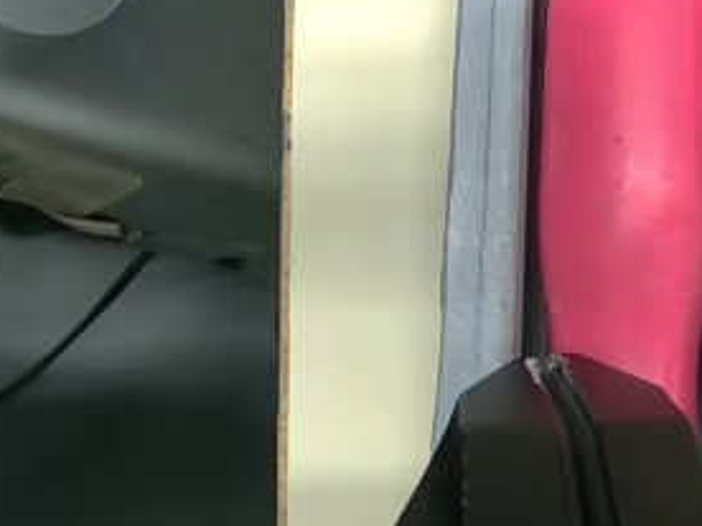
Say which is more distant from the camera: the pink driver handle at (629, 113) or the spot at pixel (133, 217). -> the spot at pixel (133, 217)
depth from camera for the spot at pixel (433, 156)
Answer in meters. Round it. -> Depth: 0.14 m.
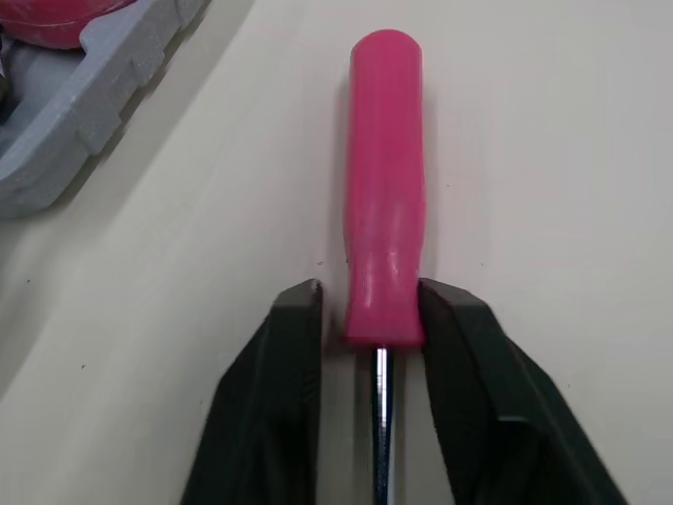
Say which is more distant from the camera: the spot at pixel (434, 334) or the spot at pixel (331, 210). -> the spot at pixel (331, 210)
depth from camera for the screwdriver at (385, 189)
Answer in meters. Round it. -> Depth: 0.10 m.
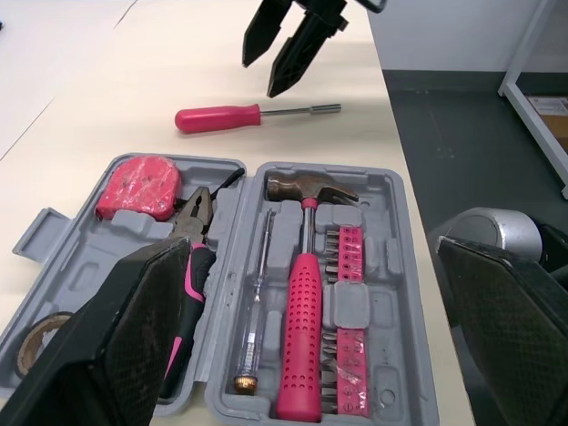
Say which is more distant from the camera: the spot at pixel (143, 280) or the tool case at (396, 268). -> the tool case at (396, 268)
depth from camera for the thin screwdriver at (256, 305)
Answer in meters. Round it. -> Depth: 0.22 m.
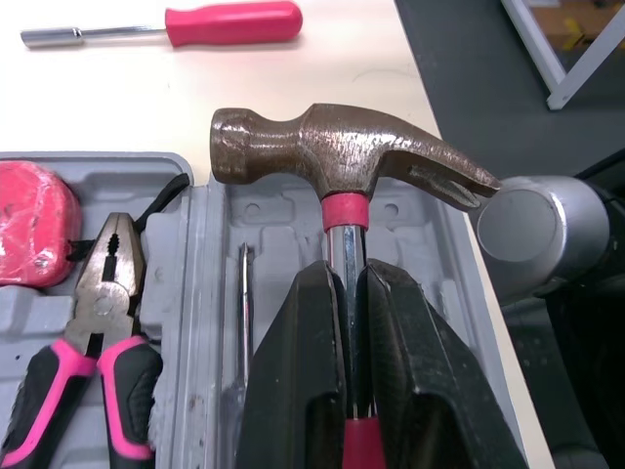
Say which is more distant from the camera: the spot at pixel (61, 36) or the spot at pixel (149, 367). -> the spot at pixel (61, 36)
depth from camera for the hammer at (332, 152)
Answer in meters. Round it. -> Depth: 0.11 m.
